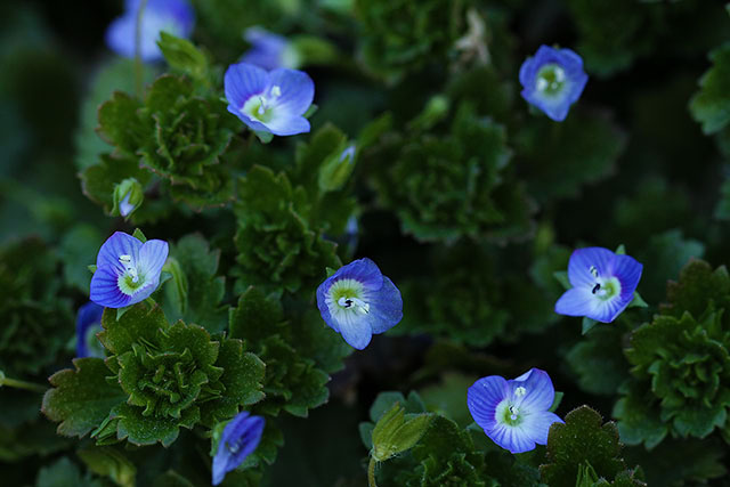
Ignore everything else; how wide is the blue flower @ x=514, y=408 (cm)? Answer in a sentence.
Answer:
The true width of the blue flower @ x=514, y=408 is 1.1 cm.
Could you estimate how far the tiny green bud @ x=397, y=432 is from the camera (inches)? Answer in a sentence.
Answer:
In this image, the depth of the tiny green bud @ x=397, y=432 is roughly 5.1 in.
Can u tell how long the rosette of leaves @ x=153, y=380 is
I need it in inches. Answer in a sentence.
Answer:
The actual length of the rosette of leaves @ x=153, y=380 is close to 1.0 in.
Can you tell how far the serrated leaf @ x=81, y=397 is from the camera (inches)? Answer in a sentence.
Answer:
The serrated leaf @ x=81, y=397 sits 5.5 in from the camera.
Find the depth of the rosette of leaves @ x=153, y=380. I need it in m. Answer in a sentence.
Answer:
The rosette of leaves @ x=153, y=380 lies at roughly 0.134 m from the camera.
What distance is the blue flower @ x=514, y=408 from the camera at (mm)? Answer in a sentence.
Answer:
Measured from the camera, the blue flower @ x=514, y=408 is 133 mm away.
